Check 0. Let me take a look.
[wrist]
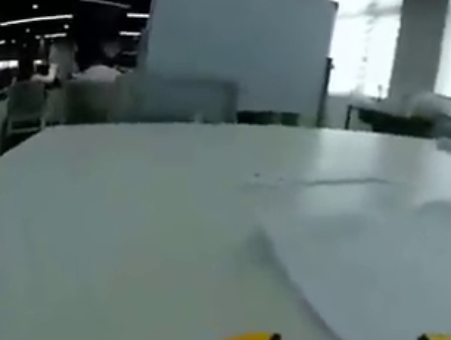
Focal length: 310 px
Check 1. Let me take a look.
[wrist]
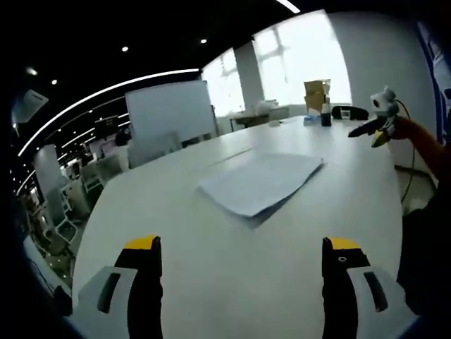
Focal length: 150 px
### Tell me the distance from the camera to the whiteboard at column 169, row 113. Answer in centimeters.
119.9 centimetres.

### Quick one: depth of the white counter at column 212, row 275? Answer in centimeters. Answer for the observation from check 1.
15.3 centimetres.

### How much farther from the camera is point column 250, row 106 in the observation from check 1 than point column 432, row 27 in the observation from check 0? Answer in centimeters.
83.9 centimetres.

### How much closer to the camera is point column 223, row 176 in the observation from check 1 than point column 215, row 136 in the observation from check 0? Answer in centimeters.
33.7 centimetres.

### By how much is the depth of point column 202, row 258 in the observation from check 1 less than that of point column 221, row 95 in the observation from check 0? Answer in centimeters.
90.0 centimetres.

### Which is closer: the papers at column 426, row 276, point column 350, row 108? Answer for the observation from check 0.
The papers at column 426, row 276.

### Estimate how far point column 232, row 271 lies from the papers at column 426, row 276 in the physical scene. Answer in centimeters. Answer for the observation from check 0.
15.4 centimetres.

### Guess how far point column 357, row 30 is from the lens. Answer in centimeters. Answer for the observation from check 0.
353.6 centimetres.

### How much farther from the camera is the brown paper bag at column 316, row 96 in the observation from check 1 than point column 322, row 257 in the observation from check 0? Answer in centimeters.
107.4 centimetres.

